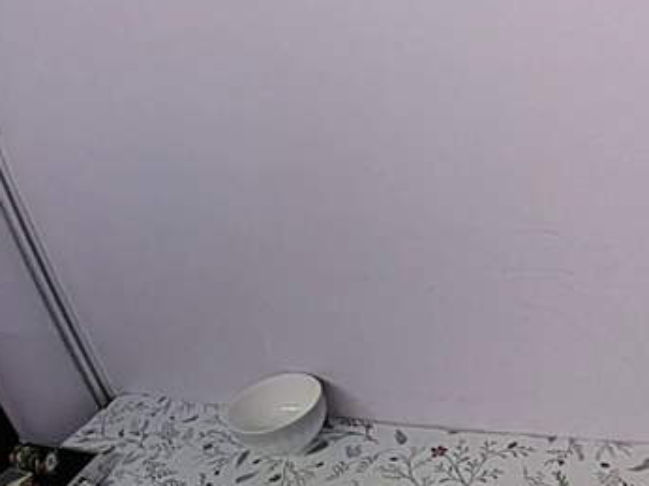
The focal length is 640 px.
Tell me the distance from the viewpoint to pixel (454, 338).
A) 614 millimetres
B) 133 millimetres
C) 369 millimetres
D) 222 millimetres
A)
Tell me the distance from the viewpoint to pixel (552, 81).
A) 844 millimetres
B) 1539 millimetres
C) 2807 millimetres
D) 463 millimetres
D)
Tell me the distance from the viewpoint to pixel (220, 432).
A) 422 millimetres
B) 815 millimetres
B)
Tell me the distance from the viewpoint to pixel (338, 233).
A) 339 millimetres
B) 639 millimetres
B)
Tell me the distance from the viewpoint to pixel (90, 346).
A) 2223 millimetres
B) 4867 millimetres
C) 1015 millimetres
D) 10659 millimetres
C)
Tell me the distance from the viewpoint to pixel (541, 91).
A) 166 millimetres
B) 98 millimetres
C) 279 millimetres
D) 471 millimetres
D)
